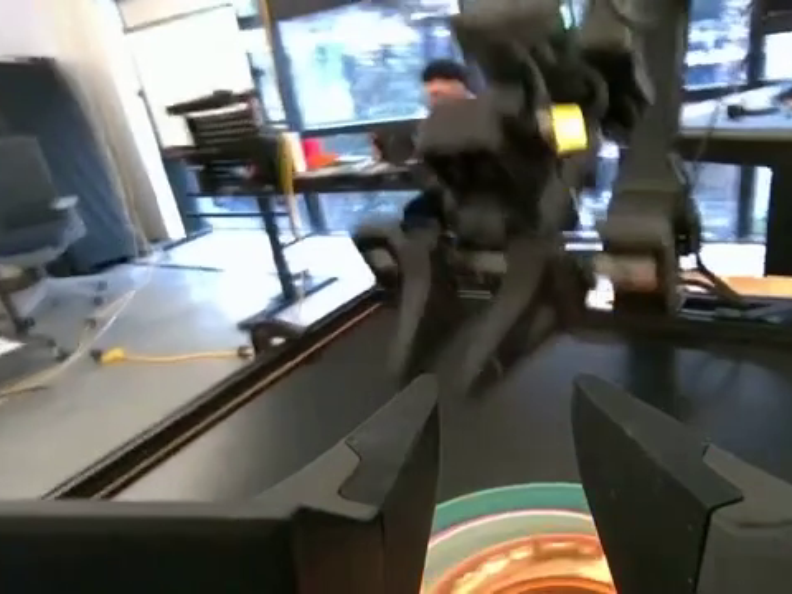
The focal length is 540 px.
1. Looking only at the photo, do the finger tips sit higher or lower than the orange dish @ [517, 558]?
The finger tips are higher in the photo.
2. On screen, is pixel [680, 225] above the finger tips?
Yes.
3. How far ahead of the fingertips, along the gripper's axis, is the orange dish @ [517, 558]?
Around 0.124 meters forward.
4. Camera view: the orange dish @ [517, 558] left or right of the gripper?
Right, judging by the image.
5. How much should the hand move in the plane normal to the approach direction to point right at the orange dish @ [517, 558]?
It's 0.023 meters right and 0.171 meters down in the gripper's frame.
